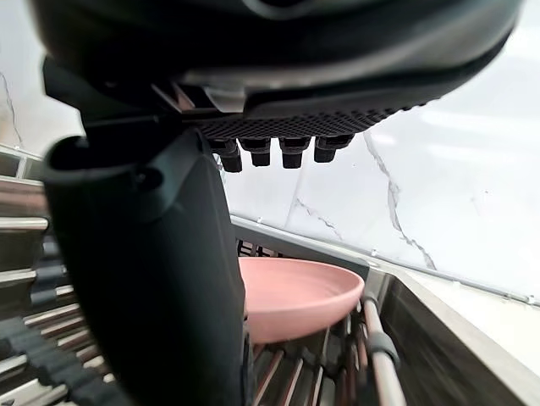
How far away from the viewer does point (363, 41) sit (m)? 0.046 metres
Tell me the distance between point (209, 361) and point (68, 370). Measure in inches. 4.9 inches
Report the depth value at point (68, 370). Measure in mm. 132 millimetres
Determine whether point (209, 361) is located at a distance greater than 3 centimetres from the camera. yes
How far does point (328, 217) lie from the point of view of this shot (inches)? 17.9 inches
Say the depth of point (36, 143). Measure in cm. 66.7 centimetres
